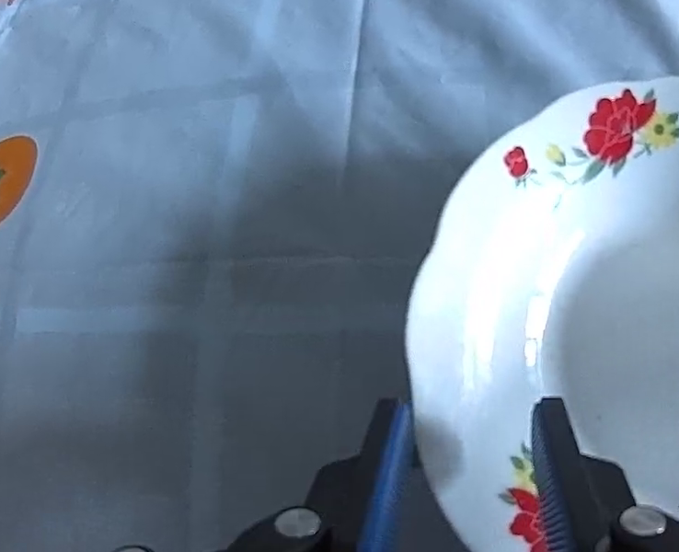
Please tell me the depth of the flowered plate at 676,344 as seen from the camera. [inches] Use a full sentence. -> In this image, the depth of the flowered plate at 676,344 is roughly 5.8 inches.
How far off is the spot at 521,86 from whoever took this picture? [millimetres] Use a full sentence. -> Seen from the camera, the spot at 521,86 lies at a depth of 214 millimetres.
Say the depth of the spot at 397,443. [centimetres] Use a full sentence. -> The camera sees the spot at 397,443 at a depth of 10.1 centimetres.
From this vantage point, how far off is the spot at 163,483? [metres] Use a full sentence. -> The range from the camera to the spot at 163,483 is 0.183 metres.
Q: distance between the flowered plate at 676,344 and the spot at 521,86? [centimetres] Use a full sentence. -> A string stretched from the flowered plate at 676,344 to the spot at 521,86 would measure 12.4 centimetres.
